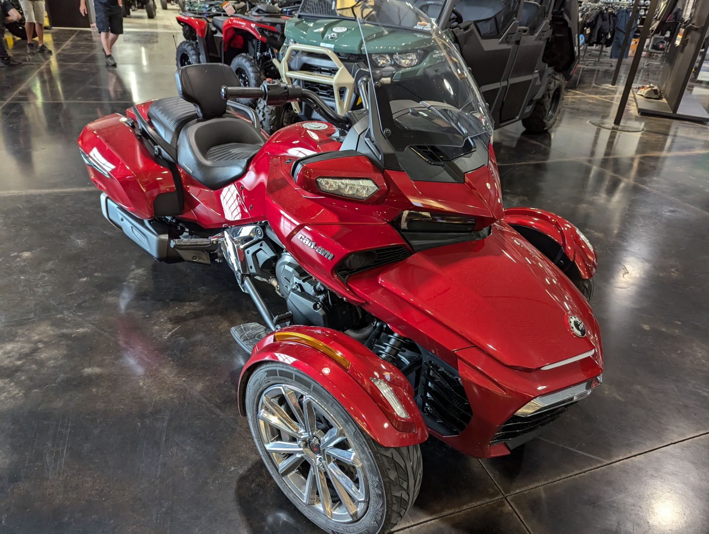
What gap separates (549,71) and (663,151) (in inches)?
68.5

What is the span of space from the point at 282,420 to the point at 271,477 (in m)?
0.34

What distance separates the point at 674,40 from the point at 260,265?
32.6 feet

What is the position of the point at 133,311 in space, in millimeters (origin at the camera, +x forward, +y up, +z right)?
(2627, -233, -1151)

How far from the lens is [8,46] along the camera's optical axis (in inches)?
366

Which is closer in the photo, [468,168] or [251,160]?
[468,168]

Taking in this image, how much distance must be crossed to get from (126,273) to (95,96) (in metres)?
4.49

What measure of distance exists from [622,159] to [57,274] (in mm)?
5632

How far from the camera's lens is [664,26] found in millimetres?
8070

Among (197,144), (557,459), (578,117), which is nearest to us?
(557,459)

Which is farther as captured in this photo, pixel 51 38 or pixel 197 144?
pixel 51 38

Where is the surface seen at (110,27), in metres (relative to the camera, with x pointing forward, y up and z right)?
(8.16, 3.87, -3.94)

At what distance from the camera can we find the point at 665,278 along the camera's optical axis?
3320mm

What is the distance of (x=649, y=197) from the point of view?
466 centimetres

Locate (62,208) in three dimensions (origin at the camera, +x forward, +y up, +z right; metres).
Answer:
(3.54, 0.41, -2.04)

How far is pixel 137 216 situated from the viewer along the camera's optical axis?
265cm

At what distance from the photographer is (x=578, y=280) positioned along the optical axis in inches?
89.5

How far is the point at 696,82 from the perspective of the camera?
11688mm

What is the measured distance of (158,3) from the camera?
23031 millimetres

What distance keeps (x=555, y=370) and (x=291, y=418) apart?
2.78 feet

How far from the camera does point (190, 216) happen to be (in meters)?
2.67

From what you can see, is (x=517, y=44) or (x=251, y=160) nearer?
(x=251, y=160)

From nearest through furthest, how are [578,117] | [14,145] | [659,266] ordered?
1. [659,266]
2. [14,145]
3. [578,117]
